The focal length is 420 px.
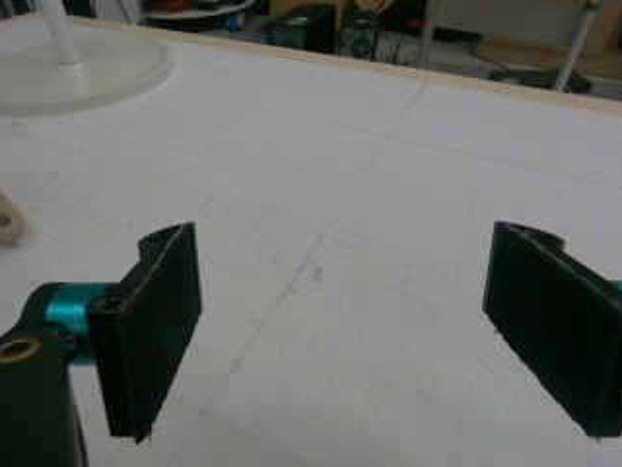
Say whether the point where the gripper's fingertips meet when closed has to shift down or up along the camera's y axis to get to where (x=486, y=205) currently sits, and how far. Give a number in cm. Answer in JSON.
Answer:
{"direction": "up", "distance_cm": 2.4}

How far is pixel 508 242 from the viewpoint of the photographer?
0.096m

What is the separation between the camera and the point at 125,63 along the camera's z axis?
0.431m

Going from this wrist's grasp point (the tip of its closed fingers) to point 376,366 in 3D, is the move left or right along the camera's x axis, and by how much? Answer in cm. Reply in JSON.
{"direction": "right", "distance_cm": 2.2}

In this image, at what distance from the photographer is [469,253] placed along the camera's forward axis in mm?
238

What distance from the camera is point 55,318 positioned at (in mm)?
72

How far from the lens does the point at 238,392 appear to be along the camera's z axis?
0.173 metres

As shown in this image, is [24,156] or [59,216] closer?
[59,216]

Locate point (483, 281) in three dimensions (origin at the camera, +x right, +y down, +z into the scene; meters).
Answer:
(0.090, 0.025, 0.223)

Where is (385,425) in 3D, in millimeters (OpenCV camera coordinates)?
(29, 74, 164)

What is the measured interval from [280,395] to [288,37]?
167.3 centimetres

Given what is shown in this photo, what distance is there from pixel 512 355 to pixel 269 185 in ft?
0.571

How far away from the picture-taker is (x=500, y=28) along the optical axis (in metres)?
1.752

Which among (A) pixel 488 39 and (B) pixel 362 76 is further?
(A) pixel 488 39

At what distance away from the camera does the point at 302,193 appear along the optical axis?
0.915 ft

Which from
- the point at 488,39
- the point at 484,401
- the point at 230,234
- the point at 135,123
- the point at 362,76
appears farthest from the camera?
the point at 488,39

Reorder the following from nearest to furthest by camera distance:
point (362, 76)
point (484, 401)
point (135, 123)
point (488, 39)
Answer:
point (484, 401) < point (135, 123) < point (362, 76) < point (488, 39)

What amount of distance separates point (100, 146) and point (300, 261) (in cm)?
20.0

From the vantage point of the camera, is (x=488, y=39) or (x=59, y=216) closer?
(x=59, y=216)

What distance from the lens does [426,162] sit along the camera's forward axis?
311 mm

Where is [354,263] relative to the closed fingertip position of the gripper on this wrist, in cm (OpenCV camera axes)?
(1.8, 1.0, 11.8)

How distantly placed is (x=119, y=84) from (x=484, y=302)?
1.272 ft

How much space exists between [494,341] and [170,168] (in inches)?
9.16

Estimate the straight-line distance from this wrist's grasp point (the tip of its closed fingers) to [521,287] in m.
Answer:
0.045

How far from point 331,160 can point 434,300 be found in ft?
0.456

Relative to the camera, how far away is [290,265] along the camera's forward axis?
228mm

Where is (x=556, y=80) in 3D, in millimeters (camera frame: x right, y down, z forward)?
(1010, -628, 1752)
